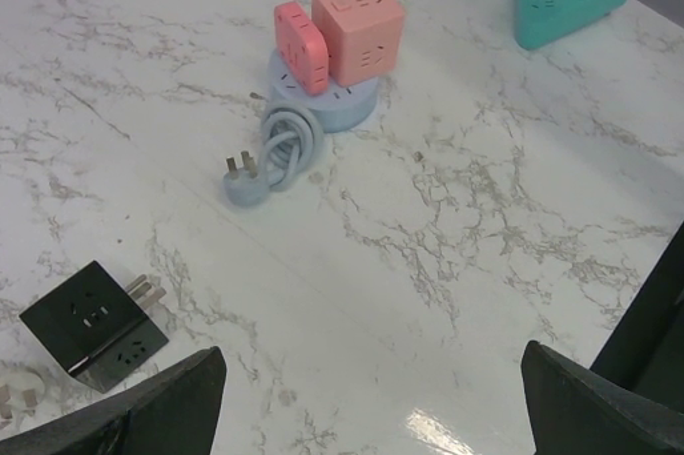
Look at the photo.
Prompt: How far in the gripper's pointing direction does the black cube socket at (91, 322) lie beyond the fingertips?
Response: 119 millimeters

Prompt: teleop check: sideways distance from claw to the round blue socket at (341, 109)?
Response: left by 30 millimeters

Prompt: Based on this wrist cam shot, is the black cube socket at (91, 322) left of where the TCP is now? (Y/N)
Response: Y

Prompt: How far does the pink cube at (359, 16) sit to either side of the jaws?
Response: left by 12 millimeters

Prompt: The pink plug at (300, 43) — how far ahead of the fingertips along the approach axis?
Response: 338 millimeters

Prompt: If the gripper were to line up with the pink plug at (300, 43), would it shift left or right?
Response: left

